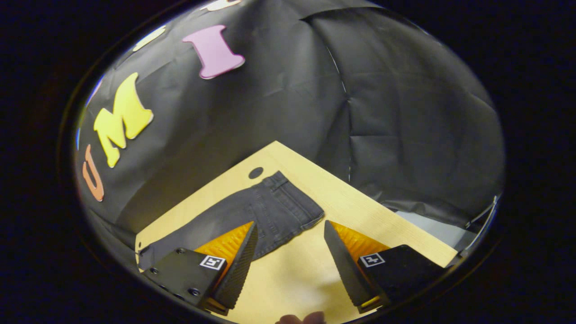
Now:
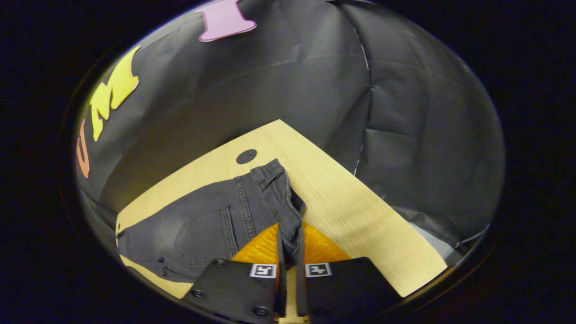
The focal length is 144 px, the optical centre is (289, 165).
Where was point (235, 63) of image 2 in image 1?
[233, 98]
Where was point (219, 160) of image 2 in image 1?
[234, 178]
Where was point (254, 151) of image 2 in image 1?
[261, 168]
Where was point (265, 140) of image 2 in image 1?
[268, 159]
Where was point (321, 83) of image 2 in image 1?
[304, 105]
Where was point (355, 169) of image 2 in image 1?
[349, 175]
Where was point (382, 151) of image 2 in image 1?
[369, 153]
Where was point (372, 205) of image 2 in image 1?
[346, 191]
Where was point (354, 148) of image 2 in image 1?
[343, 155]
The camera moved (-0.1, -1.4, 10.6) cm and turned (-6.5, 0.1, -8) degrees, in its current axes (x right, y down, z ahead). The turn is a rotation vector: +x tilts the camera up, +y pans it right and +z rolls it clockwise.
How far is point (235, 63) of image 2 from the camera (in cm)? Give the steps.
Match in image 1: (233, 98)
Lens distortion: too large to triangulate
Depth by eye ≈ 27.2 cm
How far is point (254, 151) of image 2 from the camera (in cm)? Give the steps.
Match in image 1: (261, 168)
Lens distortion: small
Without the rotation = (261, 168) rotated by (6.5, -0.1, 8) degrees = (262, 148)
Disparity in x = 262 - 254 = 8 px, too small to triangulate
Depth by eye ≈ 31.3 cm
